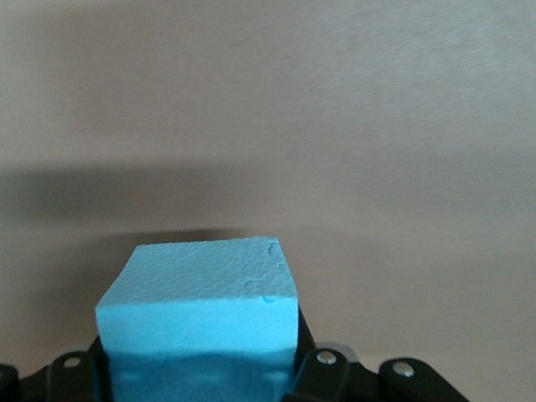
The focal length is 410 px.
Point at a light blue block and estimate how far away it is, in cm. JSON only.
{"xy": [197, 318], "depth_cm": 11.6}
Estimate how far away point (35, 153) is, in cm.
22.3
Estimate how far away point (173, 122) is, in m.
0.22
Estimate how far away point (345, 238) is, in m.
0.22
